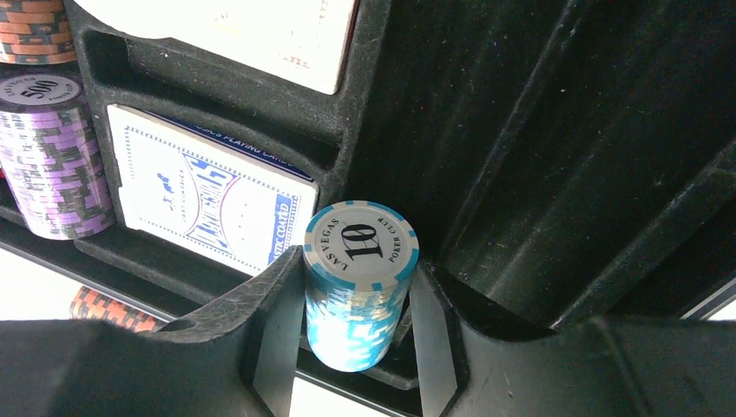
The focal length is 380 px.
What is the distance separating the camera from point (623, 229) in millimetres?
110

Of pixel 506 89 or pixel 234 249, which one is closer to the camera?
pixel 506 89

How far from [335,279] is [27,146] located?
0.134 m

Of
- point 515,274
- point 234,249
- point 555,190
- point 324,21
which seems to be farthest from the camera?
point 234,249

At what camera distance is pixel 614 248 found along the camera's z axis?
112mm

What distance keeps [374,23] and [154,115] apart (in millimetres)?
96

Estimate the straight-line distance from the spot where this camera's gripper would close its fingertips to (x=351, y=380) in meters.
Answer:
0.067

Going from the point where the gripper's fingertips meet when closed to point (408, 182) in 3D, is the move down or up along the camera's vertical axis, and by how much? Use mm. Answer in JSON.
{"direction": "up", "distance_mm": 28}

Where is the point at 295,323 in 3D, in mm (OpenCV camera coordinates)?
(-22, 37, 121)

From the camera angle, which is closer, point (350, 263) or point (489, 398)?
point (489, 398)

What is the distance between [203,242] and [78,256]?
6.7 centimetres

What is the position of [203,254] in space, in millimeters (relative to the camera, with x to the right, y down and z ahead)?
(-78, 23, 181)

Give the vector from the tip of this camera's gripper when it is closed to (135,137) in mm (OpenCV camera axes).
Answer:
(-90, -47, 1)

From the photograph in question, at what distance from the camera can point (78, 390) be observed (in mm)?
34

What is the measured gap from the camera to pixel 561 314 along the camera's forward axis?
128 millimetres

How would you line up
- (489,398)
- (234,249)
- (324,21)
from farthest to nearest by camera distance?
(234,249) > (324,21) > (489,398)

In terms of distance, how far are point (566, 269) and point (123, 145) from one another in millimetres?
178

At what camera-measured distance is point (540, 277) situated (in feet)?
0.459

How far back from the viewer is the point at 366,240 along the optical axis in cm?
12.9

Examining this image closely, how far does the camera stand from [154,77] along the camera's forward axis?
0.147 meters

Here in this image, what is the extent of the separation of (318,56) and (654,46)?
8.9cm

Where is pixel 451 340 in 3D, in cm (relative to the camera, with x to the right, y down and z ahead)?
(1.8, 2.7, 7.7)

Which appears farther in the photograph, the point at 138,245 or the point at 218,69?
the point at 138,245

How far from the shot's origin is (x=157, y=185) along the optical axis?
163 millimetres

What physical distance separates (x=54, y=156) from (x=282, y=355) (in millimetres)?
130

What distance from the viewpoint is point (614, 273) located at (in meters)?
0.112

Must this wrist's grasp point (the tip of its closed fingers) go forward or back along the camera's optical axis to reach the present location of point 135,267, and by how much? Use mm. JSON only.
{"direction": "forward", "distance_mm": 30}
